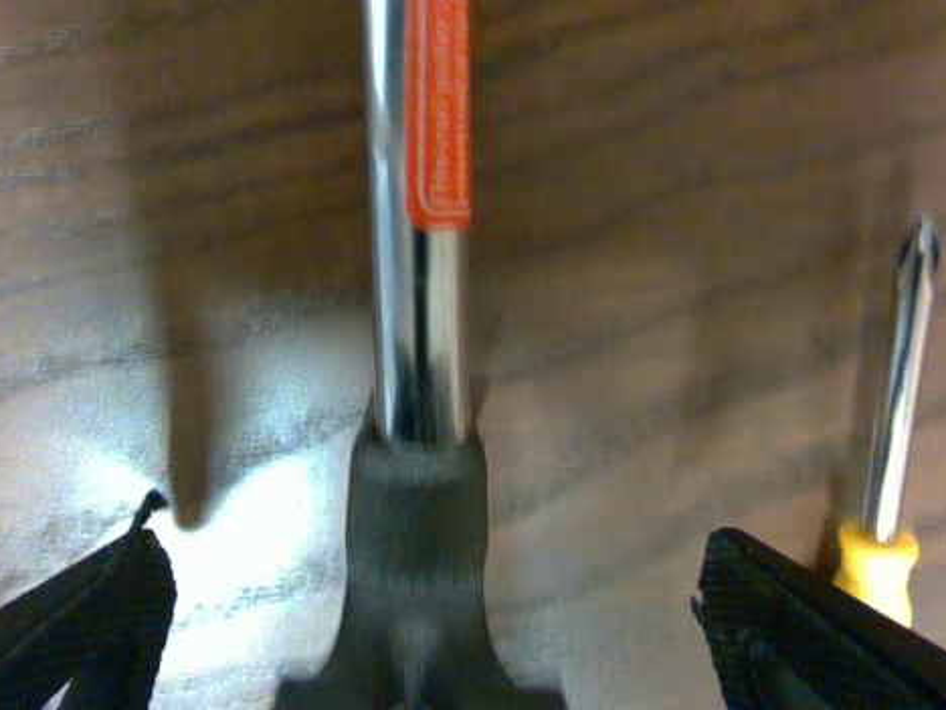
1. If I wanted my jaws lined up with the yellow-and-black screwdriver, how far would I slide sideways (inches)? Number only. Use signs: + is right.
2.8
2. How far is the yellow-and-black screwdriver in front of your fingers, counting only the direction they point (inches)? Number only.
0.3
